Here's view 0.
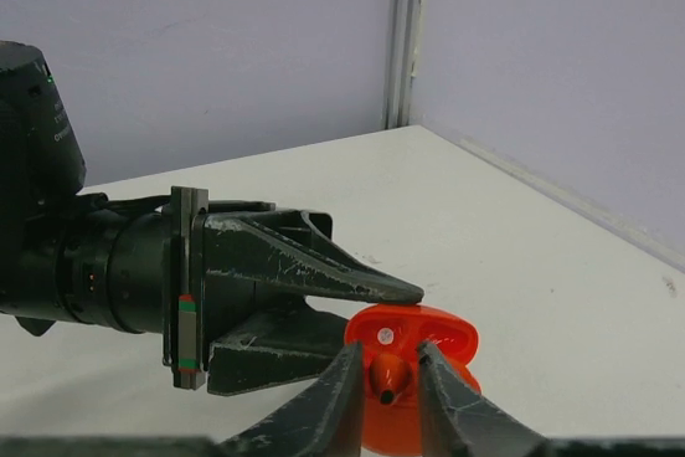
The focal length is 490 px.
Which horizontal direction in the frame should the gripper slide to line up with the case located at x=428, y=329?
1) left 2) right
2)
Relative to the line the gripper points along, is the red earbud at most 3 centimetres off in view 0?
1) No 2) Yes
2)
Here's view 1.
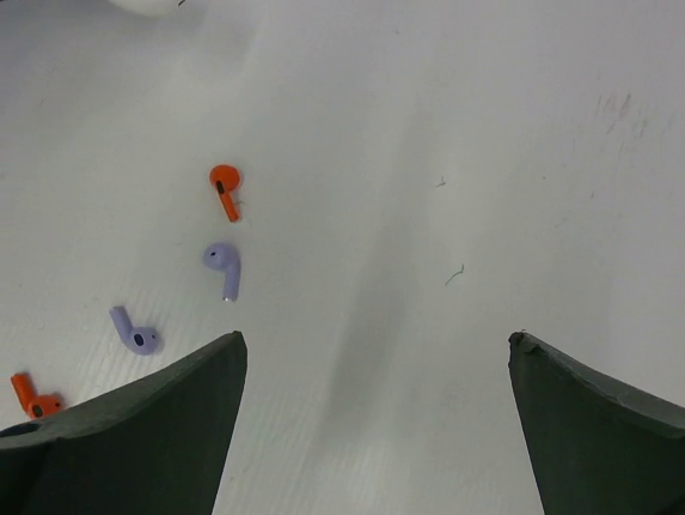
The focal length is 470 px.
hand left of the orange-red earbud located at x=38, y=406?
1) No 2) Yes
1)
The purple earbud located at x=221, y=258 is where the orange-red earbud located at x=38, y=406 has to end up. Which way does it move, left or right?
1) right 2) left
1)
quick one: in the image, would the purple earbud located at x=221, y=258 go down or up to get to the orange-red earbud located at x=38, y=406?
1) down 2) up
1)
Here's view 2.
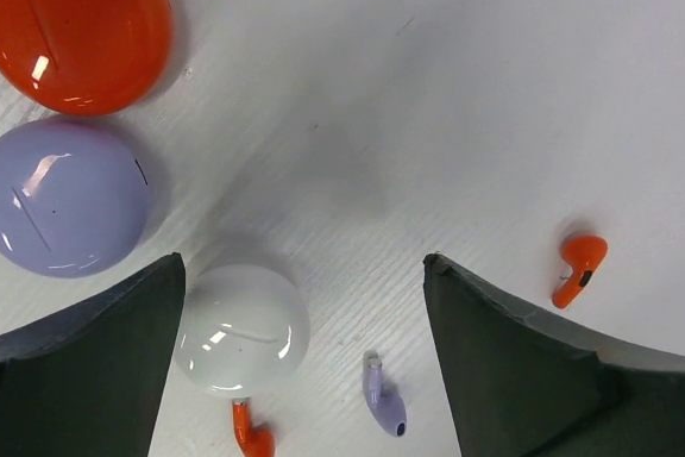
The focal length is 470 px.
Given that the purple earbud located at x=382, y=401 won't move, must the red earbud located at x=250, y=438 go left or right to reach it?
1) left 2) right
2)
